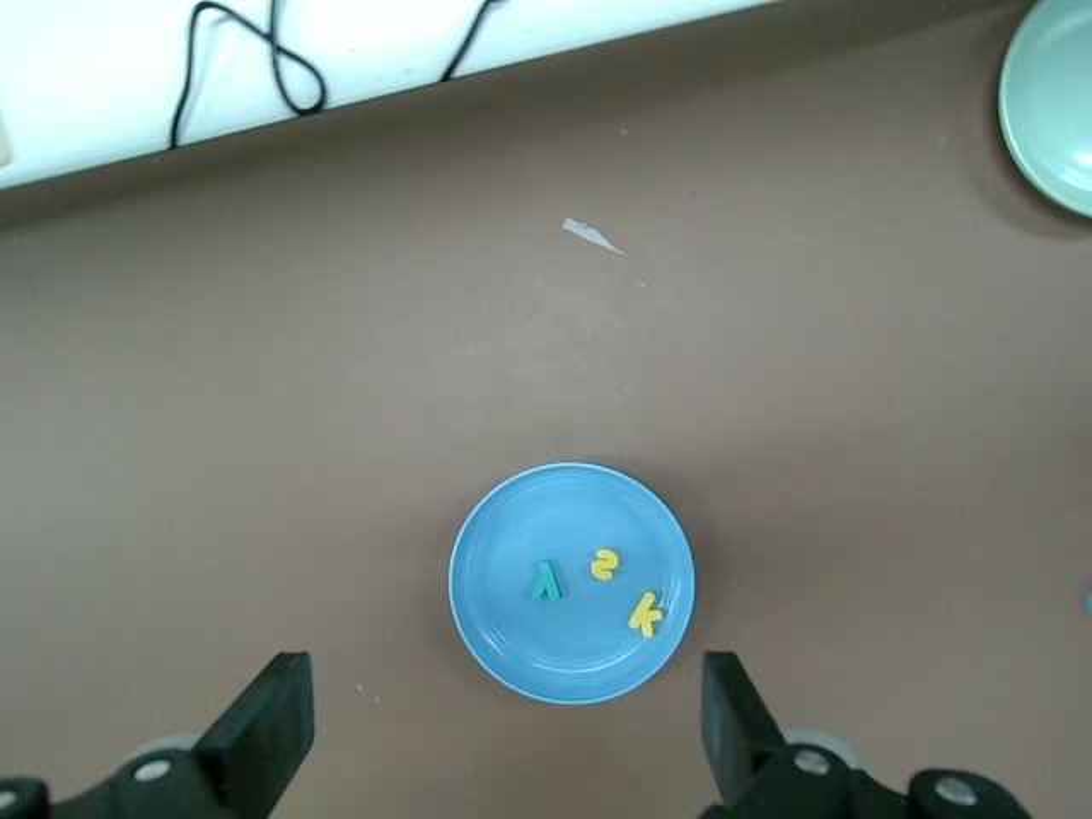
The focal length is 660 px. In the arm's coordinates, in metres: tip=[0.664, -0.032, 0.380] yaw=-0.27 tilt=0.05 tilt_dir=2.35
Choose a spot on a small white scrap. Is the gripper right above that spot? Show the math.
Small white scrap: pixel (586, 231)
Where the gripper would land: (560, 466)
Gap right in the picture ≈ 0.025 m
Gap up in the picture ≈ 0.192 m
Picture right, in the arm's axes = (cos(yaw), sin(yaw)) = (cos(-0.27), sin(-0.27)) = (0.964, -0.267)
Picture up, in the arm's axes = (-sin(yaw), cos(yaw)) = (0.267, 0.964)
Move = gap right × picture right + gap up × picture up = 0.025 × (0.964, -0.267) + 0.192 × (0.267, 0.964) = (0.075, 0.178) m
Target = tip + move = (0.664, -0.032) + (0.075, 0.178) = (0.739, 0.146) m
Length of the move = √(0.075² + 0.178²) = 0.193 m
Lined up (within 0.02 m)? 0.193 ≥ 0.02, so no
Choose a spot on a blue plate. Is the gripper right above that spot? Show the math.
Blue plate: pixel (570, 649)
Where the gripper would land: (560, 466)
Gap right in the picture ≈ 0.005 m
Gap up in the picture ≈ -0.156 m
Picture right, in the arm's axes = (cos(yaw), sin(yaw)) = (cos(-0.27), sin(-0.27)) = (0.964, -0.267)
Picture up, in the arm's axes = (-sin(yaw), cos(yaw)) = (0.267, 0.964)
Move = gap right × picture right + gap up × picture up = 0.005 × (0.964, -0.267) + (-0.156) × (0.267, 0.964) = (-0.037, -0.152) m
Target = tip + move = (0.664, -0.032) + (-0.037, -0.152) = (0.627, -0.184) m
Length of the move = √((-0.037)² + (-0.152)²) = 0.156 m
Lined up (within 0.02 m)? 0.156 ≥ 0.02, so no
